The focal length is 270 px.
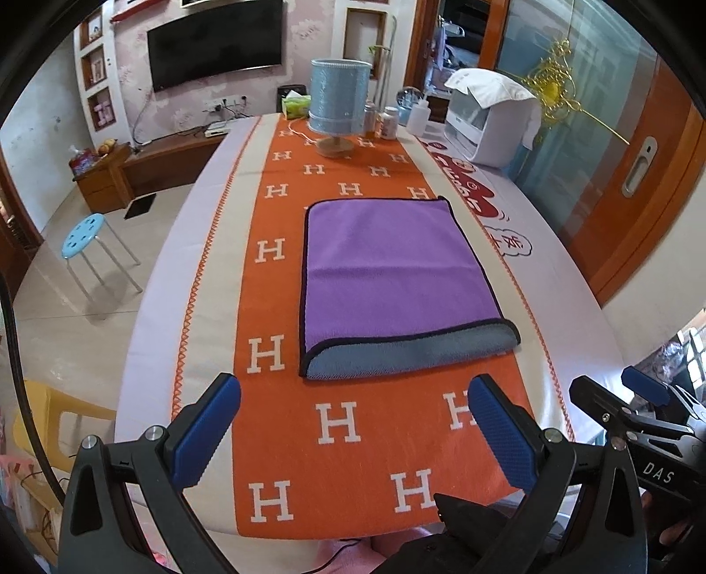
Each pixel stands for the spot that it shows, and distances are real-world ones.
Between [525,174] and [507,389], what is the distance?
0.823 meters

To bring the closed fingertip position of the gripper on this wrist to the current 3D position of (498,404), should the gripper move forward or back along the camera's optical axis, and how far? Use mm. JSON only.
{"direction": "back", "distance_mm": 47}

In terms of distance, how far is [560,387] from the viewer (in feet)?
1.001

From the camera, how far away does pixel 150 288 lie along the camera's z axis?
347mm

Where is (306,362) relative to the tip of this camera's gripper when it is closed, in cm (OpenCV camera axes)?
(-4.9, 3.3, 15.4)

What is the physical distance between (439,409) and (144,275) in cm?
166.6

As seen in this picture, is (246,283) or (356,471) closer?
(356,471)

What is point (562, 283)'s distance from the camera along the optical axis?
17.15 inches

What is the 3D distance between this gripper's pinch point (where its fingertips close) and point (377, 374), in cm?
17.8

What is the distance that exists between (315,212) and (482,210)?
0.368 m

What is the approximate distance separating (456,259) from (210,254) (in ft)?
1.325

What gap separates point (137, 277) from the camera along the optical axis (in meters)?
1.242

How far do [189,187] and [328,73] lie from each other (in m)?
1.883

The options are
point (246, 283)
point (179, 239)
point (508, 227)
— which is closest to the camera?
point (246, 283)

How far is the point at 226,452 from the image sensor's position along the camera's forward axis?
9.30 inches

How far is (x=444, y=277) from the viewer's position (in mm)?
398

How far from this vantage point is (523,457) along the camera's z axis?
61mm

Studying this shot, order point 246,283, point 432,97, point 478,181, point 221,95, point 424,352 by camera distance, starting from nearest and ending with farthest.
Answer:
point 424,352 < point 246,283 < point 478,181 < point 432,97 < point 221,95

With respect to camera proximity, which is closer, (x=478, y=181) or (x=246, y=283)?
(x=246, y=283)

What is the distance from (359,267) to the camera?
0.391 metres

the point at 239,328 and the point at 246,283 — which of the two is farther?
the point at 246,283

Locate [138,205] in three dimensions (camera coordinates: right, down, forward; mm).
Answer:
(-1763, -774, 1629)

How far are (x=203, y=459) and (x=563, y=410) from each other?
0.432 metres

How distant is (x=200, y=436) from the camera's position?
0.072 m

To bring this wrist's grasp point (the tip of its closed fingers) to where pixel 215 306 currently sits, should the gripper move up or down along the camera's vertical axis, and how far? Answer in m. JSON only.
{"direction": "up", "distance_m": 0.025}

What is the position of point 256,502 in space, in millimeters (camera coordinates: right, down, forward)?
(-98, 208, 209)

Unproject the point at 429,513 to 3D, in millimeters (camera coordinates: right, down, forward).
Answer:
(83, 228, 214)
